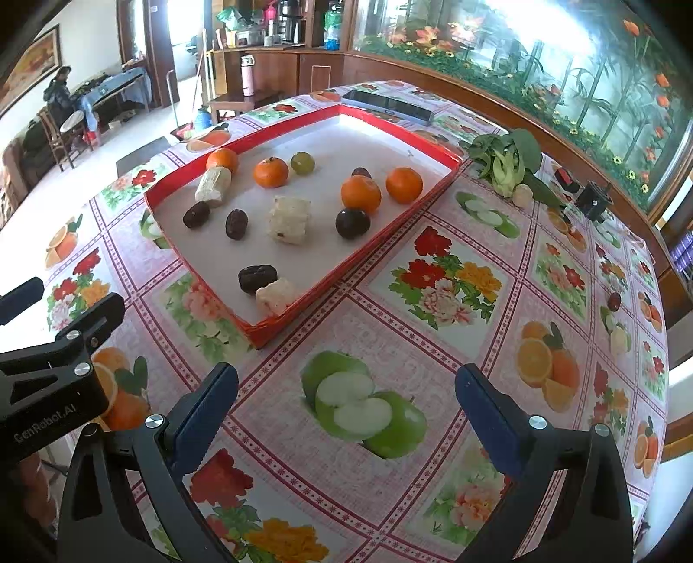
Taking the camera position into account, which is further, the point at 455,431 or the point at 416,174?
the point at 416,174

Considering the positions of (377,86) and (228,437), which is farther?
(377,86)

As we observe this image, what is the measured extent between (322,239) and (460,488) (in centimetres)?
21.4

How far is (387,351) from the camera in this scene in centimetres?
17.3

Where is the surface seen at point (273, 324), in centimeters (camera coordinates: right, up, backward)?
(-4.0, -2.0, -14.4)

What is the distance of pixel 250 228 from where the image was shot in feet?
0.702

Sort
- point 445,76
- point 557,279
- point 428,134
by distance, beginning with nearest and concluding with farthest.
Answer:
point 557,279 < point 428,134 < point 445,76

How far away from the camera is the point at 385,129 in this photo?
310 mm

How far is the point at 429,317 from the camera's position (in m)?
0.189

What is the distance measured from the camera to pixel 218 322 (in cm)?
17.0

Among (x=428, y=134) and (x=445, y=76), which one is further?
(x=445, y=76)

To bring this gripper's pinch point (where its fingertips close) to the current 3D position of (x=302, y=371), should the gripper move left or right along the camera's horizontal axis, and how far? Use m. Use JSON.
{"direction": "left", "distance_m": 0.028}

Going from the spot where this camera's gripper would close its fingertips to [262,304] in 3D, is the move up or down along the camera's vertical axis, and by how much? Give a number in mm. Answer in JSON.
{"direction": "up", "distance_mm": 27}

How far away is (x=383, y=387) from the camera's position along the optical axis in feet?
0.524

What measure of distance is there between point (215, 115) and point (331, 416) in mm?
1703

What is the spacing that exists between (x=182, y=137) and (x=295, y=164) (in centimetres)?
213.1

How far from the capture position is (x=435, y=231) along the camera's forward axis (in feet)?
0.781

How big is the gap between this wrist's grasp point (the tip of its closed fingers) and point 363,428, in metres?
0.051

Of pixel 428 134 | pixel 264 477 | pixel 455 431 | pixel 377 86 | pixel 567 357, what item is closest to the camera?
pixel 264 477

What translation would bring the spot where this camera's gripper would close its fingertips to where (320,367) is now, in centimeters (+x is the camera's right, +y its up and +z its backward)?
(-1.6, -1.3, -3.4)

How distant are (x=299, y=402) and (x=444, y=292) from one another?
13.6cm

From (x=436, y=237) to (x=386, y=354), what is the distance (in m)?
0.125

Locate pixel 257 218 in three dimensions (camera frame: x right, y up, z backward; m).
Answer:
(-0.076, 0.063, -0.221)

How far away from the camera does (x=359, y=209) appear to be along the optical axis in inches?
8.38

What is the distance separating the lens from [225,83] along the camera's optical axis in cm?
140.9

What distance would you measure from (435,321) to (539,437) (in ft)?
0.446

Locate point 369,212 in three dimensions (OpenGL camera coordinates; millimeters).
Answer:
(21, 66, -223)
